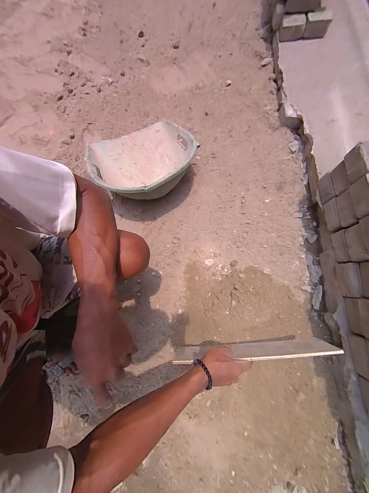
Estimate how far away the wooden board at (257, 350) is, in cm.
43.9
